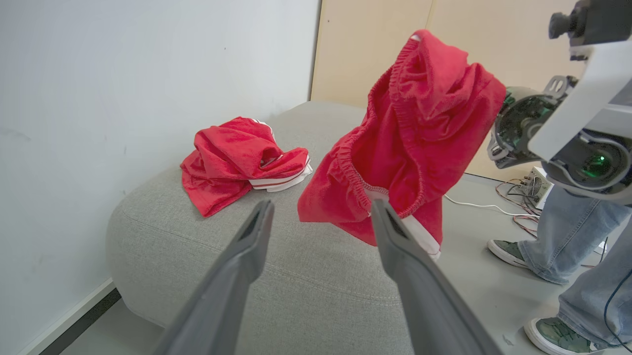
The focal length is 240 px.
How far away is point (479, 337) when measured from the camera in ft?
0.168

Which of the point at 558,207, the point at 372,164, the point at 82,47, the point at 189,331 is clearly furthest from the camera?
the point at 558,207

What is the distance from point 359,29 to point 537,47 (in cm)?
87.8

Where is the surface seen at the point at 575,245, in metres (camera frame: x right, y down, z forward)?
(0.777, 0.169, 0.674)

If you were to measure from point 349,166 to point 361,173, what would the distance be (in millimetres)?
26

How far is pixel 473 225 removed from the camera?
1065mm

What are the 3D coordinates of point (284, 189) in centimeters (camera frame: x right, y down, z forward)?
(-5.6, 0.1, 43.7)

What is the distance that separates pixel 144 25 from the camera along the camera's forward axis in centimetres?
47.5

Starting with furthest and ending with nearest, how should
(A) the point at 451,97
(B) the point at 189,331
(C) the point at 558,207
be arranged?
(C) the point at 558,207
(A) the point at 451,97
(B) the point at 189,331

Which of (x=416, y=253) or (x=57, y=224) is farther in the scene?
(x=57, y=224)

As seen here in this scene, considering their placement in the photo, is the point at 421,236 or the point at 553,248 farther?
the point at 553,248

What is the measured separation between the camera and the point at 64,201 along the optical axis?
420mm

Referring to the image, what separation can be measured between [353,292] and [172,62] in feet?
2.108

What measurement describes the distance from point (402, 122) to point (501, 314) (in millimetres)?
809

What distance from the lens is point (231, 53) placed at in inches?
29.78

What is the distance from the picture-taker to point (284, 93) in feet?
3.982

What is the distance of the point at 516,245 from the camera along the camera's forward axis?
0.878m

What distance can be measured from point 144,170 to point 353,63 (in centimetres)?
120.5

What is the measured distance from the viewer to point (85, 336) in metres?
0.496

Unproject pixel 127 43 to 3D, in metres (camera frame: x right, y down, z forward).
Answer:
(-0.371, -0.287, 0.454)

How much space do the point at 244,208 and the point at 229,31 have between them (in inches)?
24.45

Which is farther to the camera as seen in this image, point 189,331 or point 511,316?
point 511,316

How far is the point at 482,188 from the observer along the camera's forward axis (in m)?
1.384
